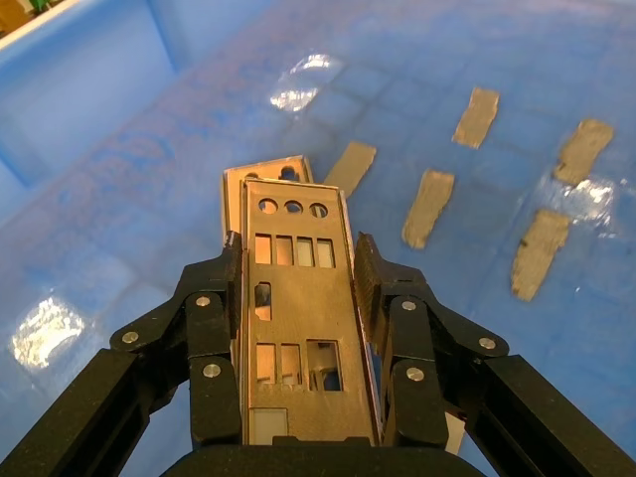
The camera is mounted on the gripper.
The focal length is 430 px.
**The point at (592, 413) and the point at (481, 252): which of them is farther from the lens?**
The point at (481, 252)

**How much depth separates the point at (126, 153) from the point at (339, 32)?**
About 5.0 centimetres

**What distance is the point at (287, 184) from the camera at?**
About 18.8 centimetres

